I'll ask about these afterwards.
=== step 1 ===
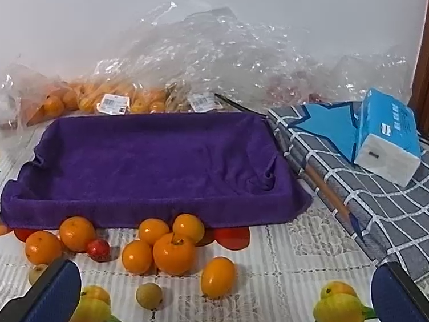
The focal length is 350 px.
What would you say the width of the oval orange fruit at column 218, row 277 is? About 35 mm.
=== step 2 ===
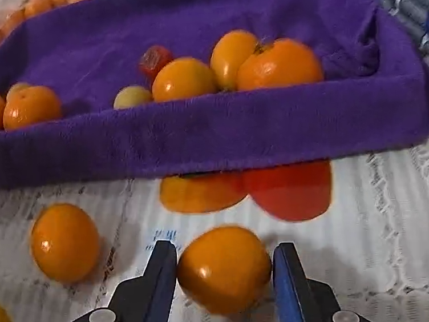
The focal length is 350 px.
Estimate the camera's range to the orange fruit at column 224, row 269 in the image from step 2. About 110 mm.
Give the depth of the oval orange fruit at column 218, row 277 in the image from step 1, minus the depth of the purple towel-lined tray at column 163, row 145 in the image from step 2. 151 mm.
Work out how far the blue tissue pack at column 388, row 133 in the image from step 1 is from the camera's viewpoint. About 440 mm.
